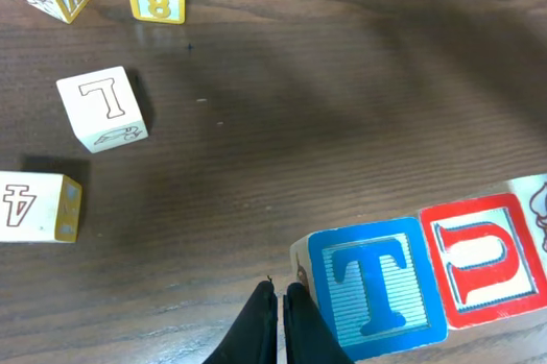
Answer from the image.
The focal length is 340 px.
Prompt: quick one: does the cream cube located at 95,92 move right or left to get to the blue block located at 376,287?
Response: Right.

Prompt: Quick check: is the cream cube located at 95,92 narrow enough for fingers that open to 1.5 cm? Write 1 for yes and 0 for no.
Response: 0

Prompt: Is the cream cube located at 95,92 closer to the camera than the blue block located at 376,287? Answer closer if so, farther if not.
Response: Farther.

